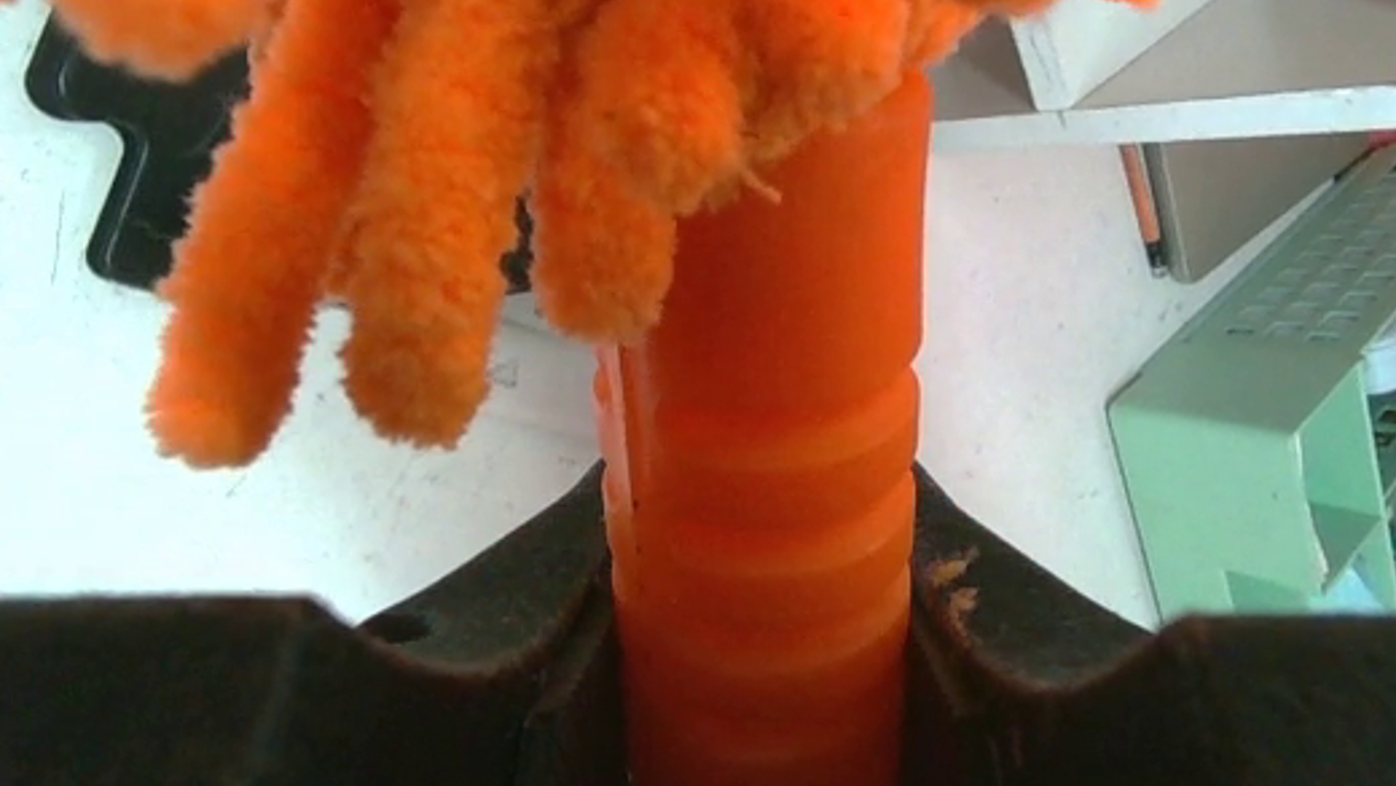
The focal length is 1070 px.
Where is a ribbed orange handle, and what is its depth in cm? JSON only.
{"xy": [758, 425], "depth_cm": 7.4}
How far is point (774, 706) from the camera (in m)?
0.080
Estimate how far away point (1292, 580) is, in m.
0.465
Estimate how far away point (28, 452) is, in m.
0.247
